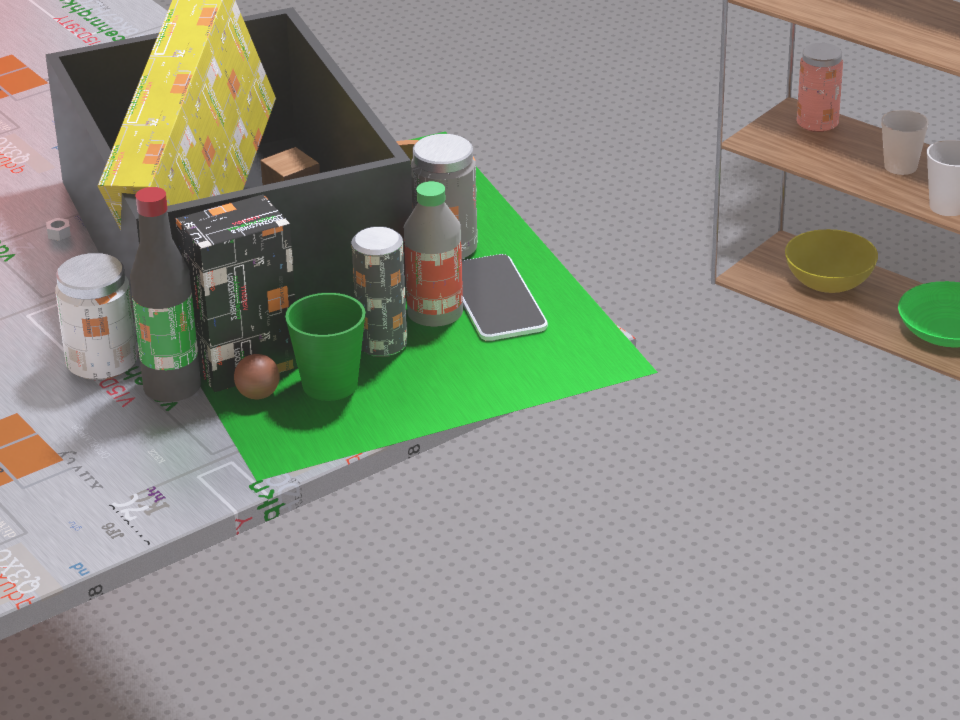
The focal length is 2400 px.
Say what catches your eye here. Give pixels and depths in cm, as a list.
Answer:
- box [192,109]: 257.4 cm
- nut [58,229]: 274.8 cm

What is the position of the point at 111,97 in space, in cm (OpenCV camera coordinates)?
(-43.2, -30.8, 281.4)

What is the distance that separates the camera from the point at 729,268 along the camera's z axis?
4.433 metres

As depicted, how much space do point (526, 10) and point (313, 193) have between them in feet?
9.506

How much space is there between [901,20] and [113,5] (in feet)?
4.632

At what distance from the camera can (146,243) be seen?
2.395 m

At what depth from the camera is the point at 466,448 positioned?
4.000 meters

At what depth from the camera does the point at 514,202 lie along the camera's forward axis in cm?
465.7

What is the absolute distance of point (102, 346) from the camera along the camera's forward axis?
8.172ft

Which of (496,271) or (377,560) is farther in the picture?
(377,560)

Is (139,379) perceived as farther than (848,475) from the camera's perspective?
No

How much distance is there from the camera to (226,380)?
249.5 centimetres

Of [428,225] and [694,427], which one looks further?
[694,427]

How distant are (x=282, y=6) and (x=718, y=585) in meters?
2.192

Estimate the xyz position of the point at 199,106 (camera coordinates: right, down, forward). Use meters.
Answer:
(-0.303, -0.273, 2.591)

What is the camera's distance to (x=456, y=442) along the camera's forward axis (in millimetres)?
4014

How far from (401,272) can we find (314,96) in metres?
0.394

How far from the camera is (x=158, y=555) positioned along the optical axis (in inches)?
90.36
